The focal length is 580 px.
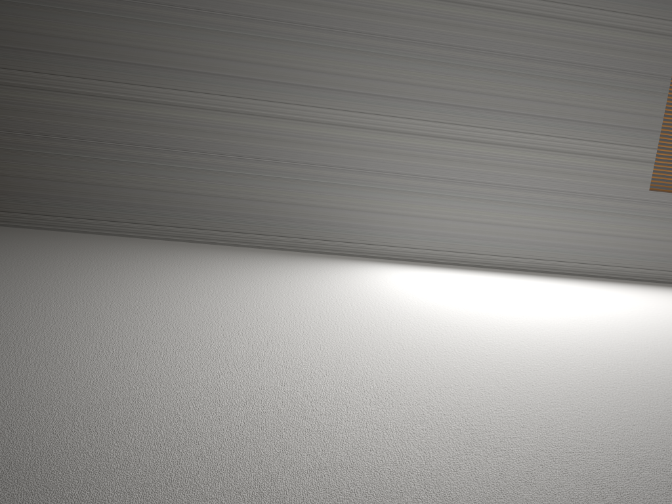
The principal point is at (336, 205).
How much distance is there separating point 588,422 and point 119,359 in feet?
5.23

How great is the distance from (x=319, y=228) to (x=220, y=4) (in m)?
1.54

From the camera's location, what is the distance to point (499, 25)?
3.81 meters

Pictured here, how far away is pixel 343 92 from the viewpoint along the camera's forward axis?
3747 millimetres

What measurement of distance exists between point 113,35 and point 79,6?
0.25m

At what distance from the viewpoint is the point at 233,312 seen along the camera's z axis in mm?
2581

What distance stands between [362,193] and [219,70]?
1.21 meters

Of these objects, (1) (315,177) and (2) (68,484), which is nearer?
(2) (68,484)

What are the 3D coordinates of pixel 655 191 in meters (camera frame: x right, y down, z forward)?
(2.28, -0.10, 4.14)

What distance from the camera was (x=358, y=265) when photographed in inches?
146

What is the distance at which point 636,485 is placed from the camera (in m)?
1.60

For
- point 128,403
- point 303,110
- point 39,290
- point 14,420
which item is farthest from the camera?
point 303,110

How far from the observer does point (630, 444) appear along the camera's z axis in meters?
1.82

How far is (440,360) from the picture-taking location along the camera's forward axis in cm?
231

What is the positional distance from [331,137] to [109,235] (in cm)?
156

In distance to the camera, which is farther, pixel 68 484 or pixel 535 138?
pixel 535 138

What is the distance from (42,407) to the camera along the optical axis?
5.36 ft

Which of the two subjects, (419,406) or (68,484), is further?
(419,406)

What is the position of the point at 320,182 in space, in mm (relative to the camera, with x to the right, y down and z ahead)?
(-102, -155, 3820)

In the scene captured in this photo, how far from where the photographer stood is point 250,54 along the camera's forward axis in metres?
3.63

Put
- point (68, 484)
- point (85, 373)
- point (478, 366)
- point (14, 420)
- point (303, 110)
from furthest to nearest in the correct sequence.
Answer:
1. point (303, 110)
2. point (478, 366)
3. point (85, 373)
4. point (14, 420)
5. point (68, 484)

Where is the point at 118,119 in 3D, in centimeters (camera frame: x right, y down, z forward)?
(-135, -54, 359)

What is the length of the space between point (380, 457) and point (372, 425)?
17 centimetres
